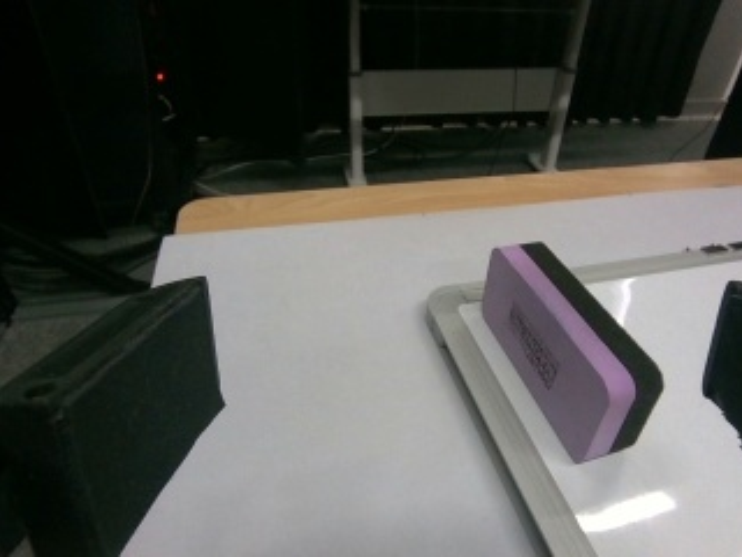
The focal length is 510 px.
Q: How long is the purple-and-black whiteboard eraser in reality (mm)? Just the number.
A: 110
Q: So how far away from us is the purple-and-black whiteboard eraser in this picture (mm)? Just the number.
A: 216
